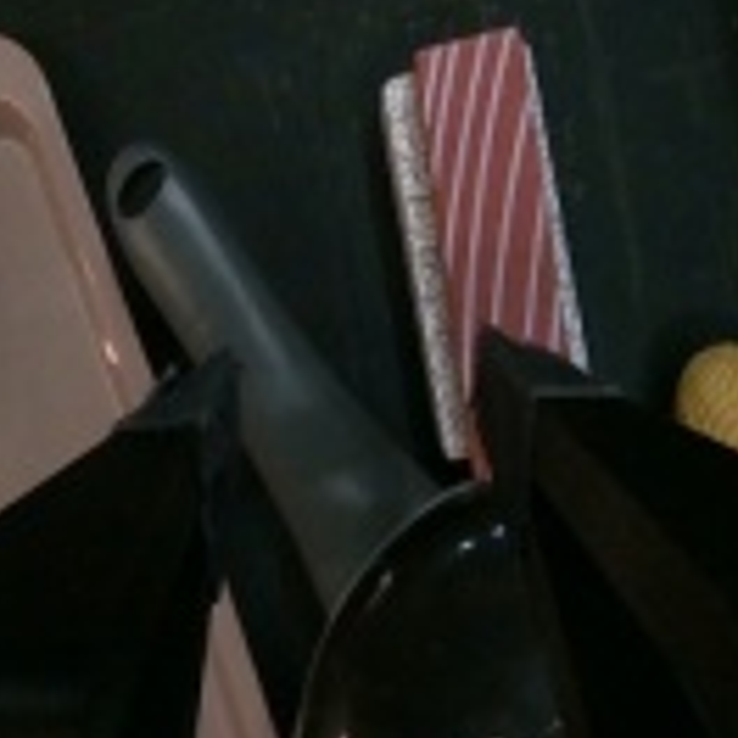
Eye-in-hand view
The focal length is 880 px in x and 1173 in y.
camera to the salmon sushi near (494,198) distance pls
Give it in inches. I'd say 8.1 in.
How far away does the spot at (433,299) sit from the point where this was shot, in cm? 21.5 cm or so.
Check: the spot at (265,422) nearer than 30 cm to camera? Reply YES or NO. YES
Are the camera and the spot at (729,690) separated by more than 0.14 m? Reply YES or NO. NO
